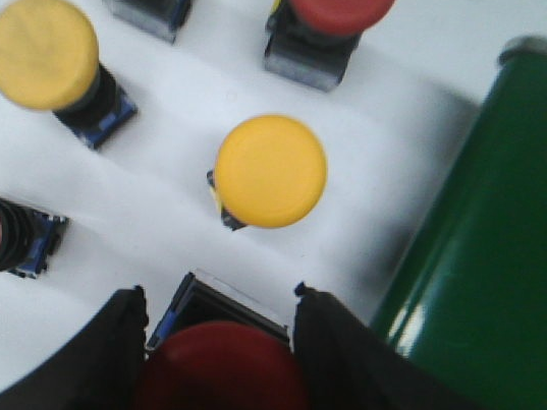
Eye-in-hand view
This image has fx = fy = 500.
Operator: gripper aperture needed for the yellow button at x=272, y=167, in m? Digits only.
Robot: 0.038
